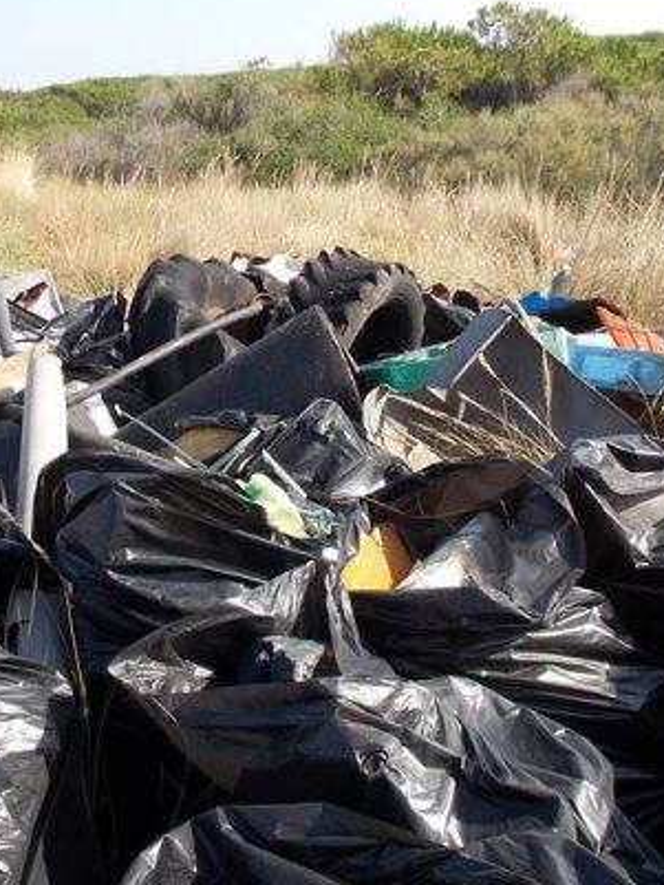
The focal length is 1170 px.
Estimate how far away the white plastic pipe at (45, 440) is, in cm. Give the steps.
Edges: (44, 351), (31, 533)
Actual size ≈ 37.0 cm
Apparent size = √((44 - 31)² + (533 - 351)²) = 182 px
Depth = focal length × actual size / apparent size = 1170 × 37.0 / 182 = 237.9 cm
